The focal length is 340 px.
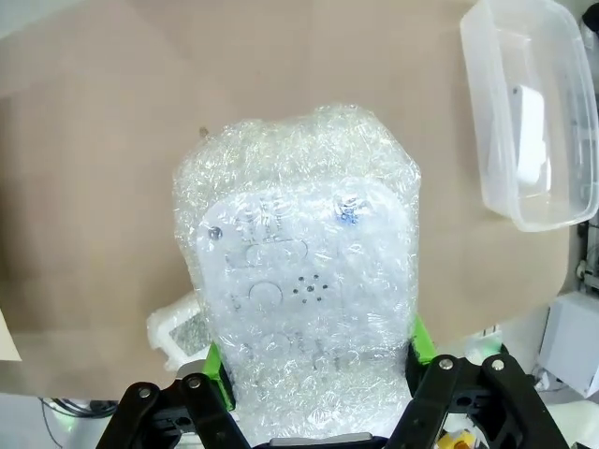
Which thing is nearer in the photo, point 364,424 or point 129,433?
point 129,433

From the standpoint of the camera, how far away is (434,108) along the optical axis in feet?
1.406

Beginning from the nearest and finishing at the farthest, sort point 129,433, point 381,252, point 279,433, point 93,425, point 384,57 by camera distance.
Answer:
point 129,433 → point 381,252 → point 279,433 → point 384,57 → point 93,425

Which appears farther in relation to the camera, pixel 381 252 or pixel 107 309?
pixel 107 309

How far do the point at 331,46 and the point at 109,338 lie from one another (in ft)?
1.669

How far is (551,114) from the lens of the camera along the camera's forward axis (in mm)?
450

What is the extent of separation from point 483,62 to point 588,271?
7.427 feet

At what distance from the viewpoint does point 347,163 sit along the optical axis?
9.9cm

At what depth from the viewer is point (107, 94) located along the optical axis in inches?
14.10

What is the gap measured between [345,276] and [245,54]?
1.236ft

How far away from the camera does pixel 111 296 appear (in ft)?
1.341

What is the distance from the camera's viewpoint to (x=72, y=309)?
40.2 centimetres

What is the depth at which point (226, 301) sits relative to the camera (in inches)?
4.22

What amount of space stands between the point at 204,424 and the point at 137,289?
391 mm

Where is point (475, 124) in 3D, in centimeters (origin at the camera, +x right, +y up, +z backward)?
(25.4, 17.1, -44.0)

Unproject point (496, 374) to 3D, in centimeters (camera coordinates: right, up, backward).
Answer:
(6.0, -4.2, -8.8)

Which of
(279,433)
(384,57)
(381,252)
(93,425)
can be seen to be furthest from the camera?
(93,425)

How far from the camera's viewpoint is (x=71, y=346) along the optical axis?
0.412 m

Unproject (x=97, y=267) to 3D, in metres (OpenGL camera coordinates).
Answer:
(-0.282, -0.039, -0.399)

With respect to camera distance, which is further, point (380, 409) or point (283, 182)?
point (380, 409)

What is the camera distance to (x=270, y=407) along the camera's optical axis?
0.121 m

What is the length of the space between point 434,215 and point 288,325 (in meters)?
0.401

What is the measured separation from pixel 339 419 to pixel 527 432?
78 mm
